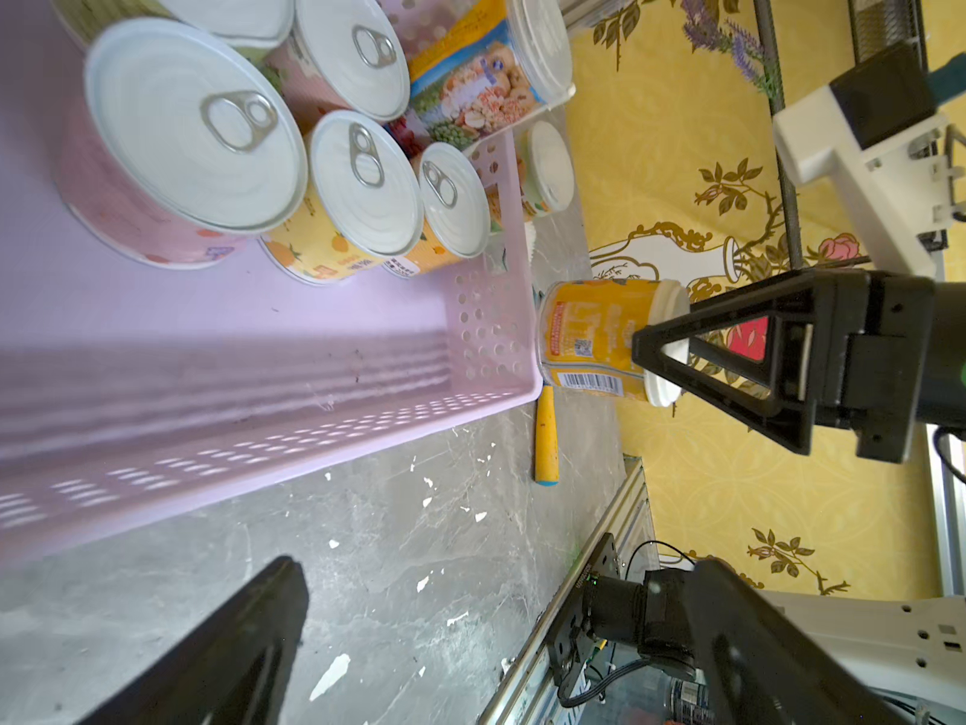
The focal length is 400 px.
1. Determine the displacement, expressed in the gripper frame, that brings the fingertips to the white lid near (175, 89). (Unit: cm) Tell me briefly.
Should be 11.8 cm left, 10.2 cm up and 11.4 cm forward.
2. Distance from the jaw tips to the yellow can near (593, 315) along the approach axis? (Unit: cm) Tell me briefly.
14.3 cm from the fingertips.
3. Would a 30 cm advance of the TCP along its approach vector fall short of the tall can near (356, 225)? (Y/N)
N.
4. For pointing straight at the tall can near (356, 225), is the needed shift up or down in the camera frame? Answer in a sentence.
The gripper should go up.
5. In gripper terms, how much left/right and up/down until the tool tip points at the yellow can near (593, 315)? (Unit: cm) Reply in plain English.
Needs 5.7 cm right and 0.5 cm up to point at the yellow can near (593, 315).
6. What's the sideways correction so the jaws line up with the tall can near (356, 225)? (Unit: cm) Answer in a sentence.
It's 6.9 cm left.
